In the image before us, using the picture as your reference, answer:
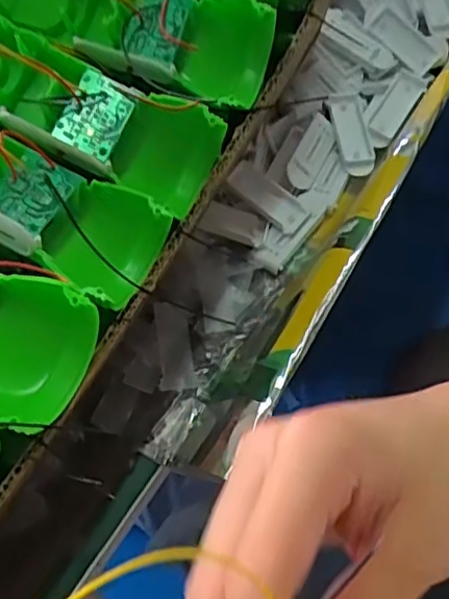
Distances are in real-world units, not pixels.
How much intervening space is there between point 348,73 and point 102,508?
1.010ft

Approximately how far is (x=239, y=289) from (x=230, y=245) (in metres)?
0.027

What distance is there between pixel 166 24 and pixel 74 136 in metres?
0.075

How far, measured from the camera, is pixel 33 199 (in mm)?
250

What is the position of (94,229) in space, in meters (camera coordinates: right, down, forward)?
(-0.055, -0.029, 0.270)

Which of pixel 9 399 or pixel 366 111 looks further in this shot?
pixel 366 111

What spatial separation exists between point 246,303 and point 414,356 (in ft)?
3.145

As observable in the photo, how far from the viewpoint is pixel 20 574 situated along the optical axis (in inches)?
11.12

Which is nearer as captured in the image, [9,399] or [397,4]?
[9,399]

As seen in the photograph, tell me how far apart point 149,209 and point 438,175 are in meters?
1.178

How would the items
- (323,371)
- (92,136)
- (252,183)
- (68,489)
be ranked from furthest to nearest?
(323,371), (252,183), (68,489), (92,136)

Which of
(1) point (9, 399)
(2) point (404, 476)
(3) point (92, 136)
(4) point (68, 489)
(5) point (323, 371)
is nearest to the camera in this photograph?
(2) point (404, 476)

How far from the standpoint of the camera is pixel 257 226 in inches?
14.48

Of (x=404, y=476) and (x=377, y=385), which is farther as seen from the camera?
(x=377, y=385)

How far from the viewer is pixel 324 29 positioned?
1.353 ft

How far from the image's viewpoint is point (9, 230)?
23.8cm

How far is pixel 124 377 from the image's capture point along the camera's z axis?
12.66 inches

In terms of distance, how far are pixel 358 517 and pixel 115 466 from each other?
0.158 m

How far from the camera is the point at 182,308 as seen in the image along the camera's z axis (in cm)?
34.3

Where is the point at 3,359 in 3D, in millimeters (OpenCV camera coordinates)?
(-79, 22, 229)

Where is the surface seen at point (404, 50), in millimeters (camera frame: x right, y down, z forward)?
(118, -162, 418)

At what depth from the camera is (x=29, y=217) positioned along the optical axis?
0.246 metres

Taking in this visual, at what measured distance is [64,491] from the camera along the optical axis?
29.8 cm
